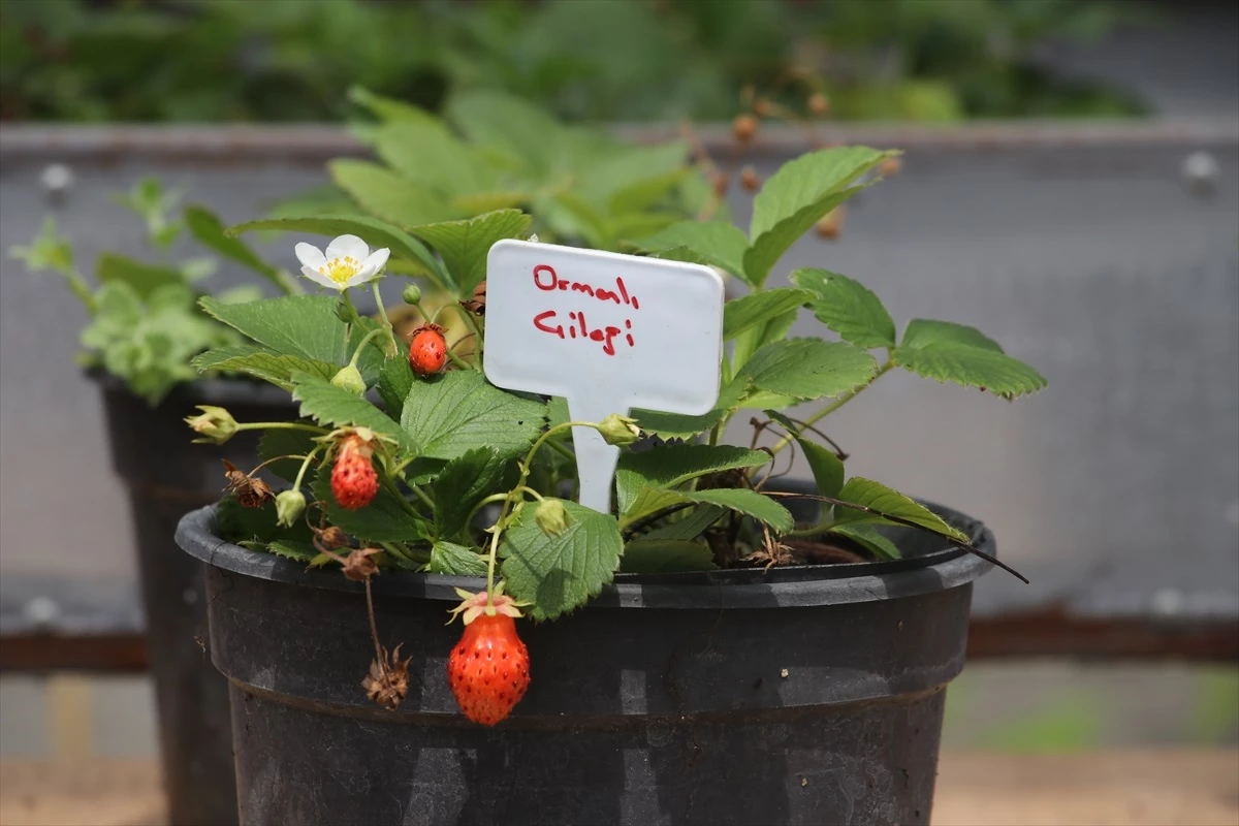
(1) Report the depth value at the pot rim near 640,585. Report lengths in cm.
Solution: Approx. 47.8 centimetres.
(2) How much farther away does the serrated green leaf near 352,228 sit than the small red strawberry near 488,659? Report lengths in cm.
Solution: Approx. 7.6 centimetres.
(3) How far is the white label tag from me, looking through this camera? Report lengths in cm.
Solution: Approx. 48.6 centimetres.
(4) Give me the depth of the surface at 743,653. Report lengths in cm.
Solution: Approx. 48.5 centimetres.
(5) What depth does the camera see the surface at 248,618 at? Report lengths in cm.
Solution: Approx. 50.8 centimetres.
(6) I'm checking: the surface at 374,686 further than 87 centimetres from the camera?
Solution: No.
